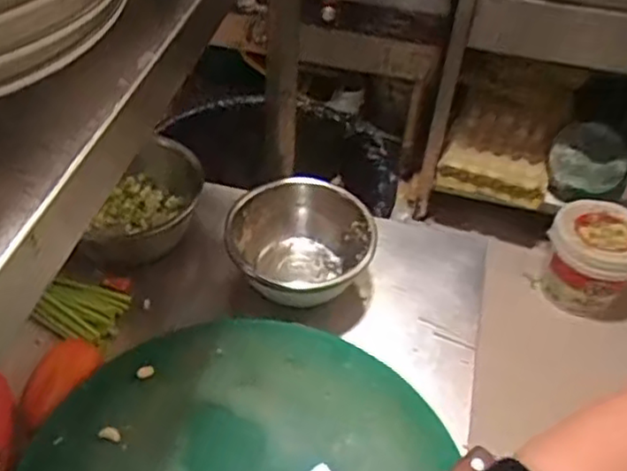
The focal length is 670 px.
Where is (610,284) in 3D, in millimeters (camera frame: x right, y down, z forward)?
(702, 116, 1613)

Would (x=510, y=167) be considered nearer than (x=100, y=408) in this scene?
No

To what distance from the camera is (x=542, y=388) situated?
1938mm

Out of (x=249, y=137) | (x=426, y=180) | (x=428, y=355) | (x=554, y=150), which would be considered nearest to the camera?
(x=428, y=355)

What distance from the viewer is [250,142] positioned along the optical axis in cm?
135.3

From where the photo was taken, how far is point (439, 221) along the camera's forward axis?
1783mm

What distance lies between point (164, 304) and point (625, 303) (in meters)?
1.295

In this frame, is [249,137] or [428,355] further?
[249,137]

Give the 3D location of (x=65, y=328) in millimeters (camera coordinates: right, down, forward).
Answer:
(-273, 103, 738)

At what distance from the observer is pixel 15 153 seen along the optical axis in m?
0.326

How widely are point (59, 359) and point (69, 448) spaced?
0.111 m

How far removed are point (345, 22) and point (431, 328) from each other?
0.843 metres

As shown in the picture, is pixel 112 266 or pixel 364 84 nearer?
pixel 112 266

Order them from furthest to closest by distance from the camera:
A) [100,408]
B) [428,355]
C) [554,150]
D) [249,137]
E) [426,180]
[426,180] > [554,150] > [249,137] > [428,355] > [100,408]

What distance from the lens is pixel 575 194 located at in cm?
166.5

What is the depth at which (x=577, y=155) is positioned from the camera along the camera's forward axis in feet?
5.236

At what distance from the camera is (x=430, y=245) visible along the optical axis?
0.883m

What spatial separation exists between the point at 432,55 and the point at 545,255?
0.647 meters

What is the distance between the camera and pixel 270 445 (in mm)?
639

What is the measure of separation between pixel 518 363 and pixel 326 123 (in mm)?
1055

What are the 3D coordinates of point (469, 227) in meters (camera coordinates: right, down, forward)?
(0.409, -0.022, 1.787)

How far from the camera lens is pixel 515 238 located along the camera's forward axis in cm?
175.1

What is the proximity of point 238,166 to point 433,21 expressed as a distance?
49.8 cm
